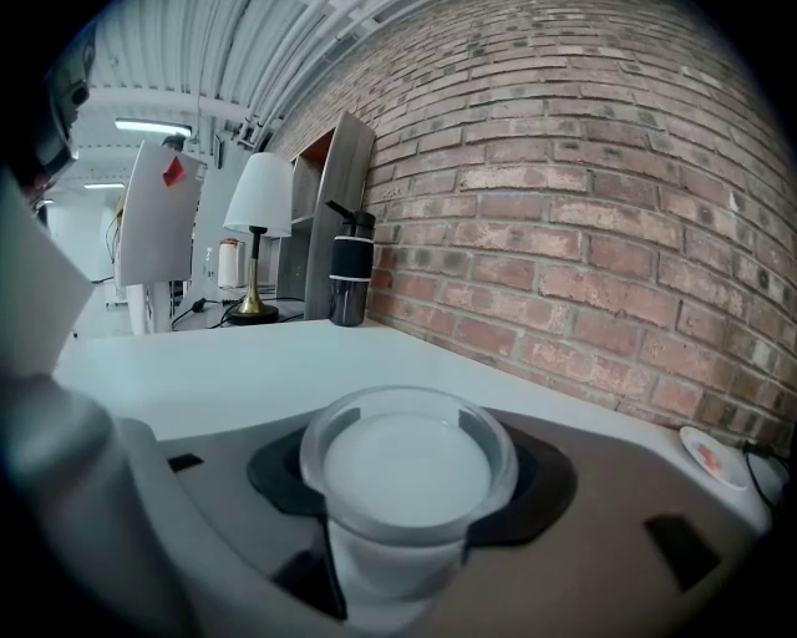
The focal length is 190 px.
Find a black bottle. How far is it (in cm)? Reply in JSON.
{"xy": [353, 251], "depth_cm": 36.5}
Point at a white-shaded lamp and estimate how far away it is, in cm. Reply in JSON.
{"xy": [258, 209], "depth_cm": 29.3}
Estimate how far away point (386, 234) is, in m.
0.455
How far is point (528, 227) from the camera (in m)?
0.260
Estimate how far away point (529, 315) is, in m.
0.271
